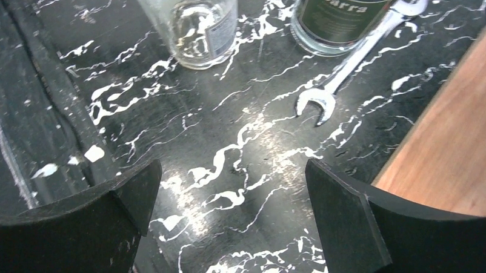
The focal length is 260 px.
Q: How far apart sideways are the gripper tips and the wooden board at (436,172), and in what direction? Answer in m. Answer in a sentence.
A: The TCP must translate sideways to align with the wooden board at (436,172), by 0.221 m right.
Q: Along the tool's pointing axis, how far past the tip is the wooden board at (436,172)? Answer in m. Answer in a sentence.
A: Ignoring sideways offset, the wooden board at (436,172) is ahead of the fingertips along the gripper's pointing direction by 0.062 m.
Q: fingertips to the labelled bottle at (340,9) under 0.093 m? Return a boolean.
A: False
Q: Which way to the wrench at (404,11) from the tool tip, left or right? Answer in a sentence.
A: Aligning the TCP with the wrench at (404,11) requires a shift to the right.
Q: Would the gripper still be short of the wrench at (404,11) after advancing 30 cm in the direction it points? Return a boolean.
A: False
